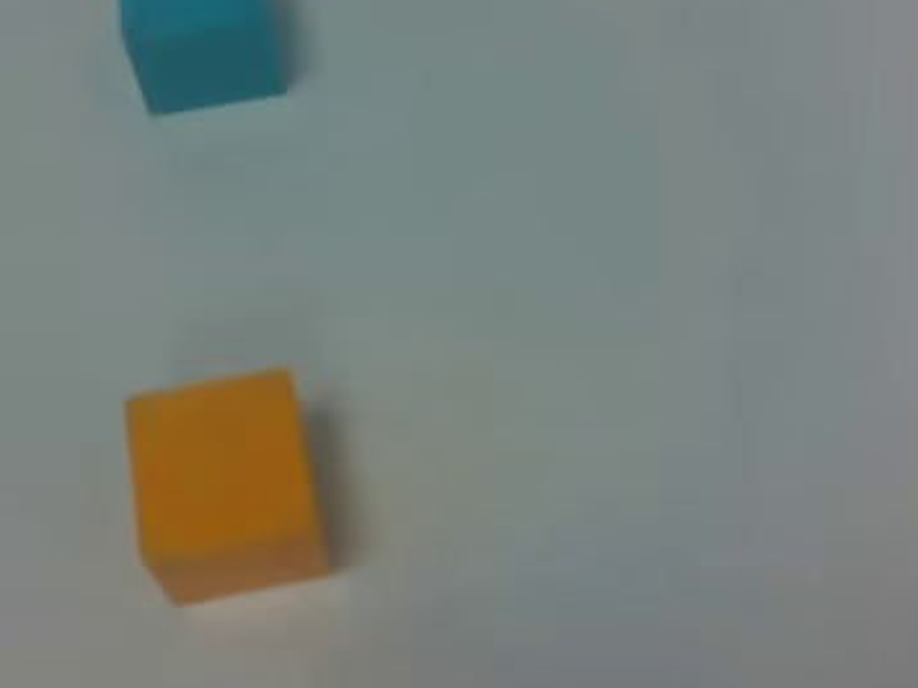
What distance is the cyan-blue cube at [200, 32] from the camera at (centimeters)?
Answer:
38.1
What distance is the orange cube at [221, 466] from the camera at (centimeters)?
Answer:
32.2
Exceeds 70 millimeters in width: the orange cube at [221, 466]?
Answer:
nope
